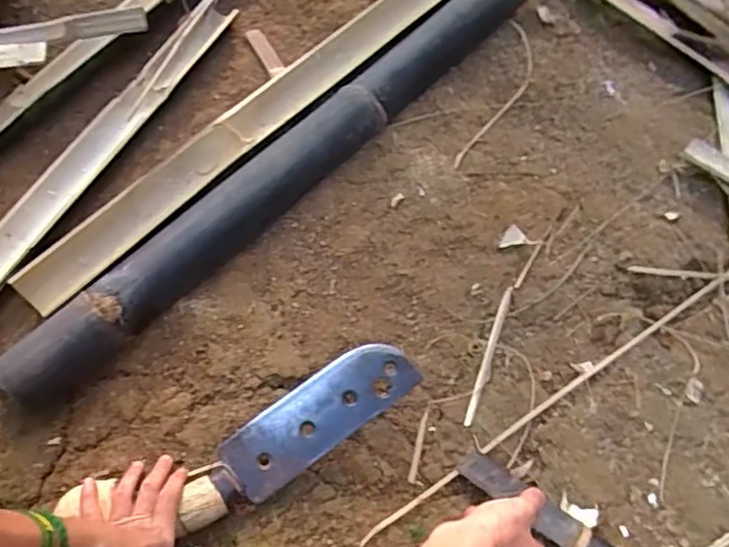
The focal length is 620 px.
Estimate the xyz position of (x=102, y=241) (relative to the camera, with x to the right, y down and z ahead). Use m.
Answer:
(-0.316, -0.039, 0.722)

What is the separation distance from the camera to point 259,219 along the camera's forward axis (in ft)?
2.434

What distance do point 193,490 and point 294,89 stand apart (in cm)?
52.4

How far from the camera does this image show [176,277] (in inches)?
27.27

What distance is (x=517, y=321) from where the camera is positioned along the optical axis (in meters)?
0.725

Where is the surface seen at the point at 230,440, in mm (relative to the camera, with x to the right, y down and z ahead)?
(-134, 167, 598)

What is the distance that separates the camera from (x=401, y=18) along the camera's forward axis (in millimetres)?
900

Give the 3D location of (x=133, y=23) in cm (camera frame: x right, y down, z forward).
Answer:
(-28.4, -30.6, 75.3)

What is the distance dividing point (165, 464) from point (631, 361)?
0.516 metres

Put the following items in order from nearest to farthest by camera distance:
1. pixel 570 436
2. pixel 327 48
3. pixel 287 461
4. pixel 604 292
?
pixel 287 461
pixel 570 436
pixel 604 292
pixel 327 48

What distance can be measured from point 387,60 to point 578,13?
333 mm

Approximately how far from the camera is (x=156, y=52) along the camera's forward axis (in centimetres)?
84.2

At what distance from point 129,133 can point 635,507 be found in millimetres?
731

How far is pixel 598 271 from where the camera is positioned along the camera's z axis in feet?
2.491

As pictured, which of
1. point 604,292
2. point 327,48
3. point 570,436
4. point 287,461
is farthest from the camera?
point 327,48

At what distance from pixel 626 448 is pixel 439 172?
38.5 centimetres

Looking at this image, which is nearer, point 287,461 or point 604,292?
point 287,461

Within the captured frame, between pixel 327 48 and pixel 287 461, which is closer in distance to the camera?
pixel 287 461

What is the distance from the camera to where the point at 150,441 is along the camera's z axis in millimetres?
620

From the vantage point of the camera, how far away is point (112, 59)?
0.841 meters

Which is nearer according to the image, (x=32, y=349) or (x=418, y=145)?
(x=32, y=349)

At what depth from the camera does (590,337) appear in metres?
0.725

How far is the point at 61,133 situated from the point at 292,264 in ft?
1.197
